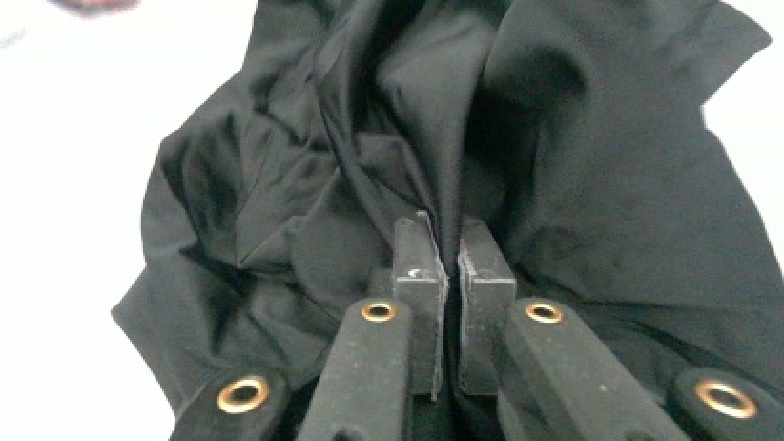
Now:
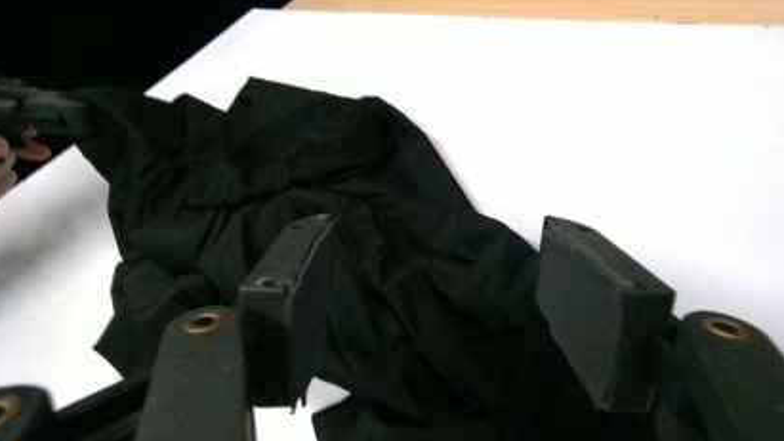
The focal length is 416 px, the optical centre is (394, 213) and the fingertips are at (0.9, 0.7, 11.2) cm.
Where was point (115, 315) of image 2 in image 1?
[144, 269]
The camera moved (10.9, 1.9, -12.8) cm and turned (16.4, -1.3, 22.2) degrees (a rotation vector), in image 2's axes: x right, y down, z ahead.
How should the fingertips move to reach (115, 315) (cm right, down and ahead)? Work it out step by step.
In image 1: (144, 269)
Lens distortion: small
Corrected for the turn = (144, 269) rotated by (-16.4, 1.3, -22.2) degrees = (195, 497)
Parallax in y = 497 − 315 = 182 px
Pixels from centre = 497 − 213 = 284 px
Depth = (focal length × move down − pixels from centre × move ahead) / parallax = (416 × 1.9 − 284 × (-12.8)) / 182 = (790.4 − (-3635.2)) / 182 = 4425.6 / 182 = 24.3 cm
Right of the camera ≈ -16.5 cm
Down from the camera ≈ 6.1 cm
From the fingertips = (right, down, depth) − fingertips = (-16.5, 6.1, 24.3) − (0.9, 0.7, 11.2) = (-17.4, 5.4, 13.1) cm
Between the fingers? no
